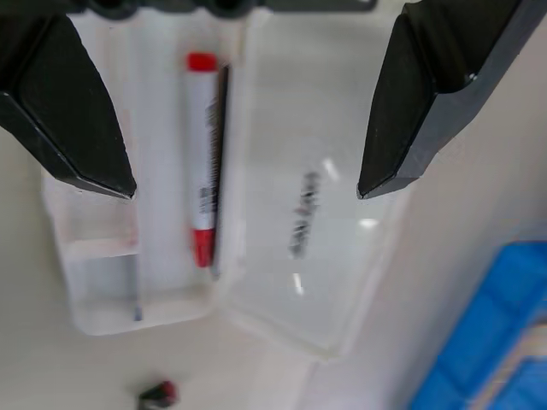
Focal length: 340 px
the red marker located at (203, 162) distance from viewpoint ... 7.4 in
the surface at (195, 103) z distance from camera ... 6.7 in
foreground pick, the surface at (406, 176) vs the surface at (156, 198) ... the surface at (406, 176)
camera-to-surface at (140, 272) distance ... 8.3 in
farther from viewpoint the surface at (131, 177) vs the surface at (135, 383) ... the surface at (135, 383)
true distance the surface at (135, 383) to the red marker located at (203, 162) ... 7.7 in
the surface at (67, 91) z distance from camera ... 2.9 in
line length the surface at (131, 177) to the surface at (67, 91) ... 1.3 in
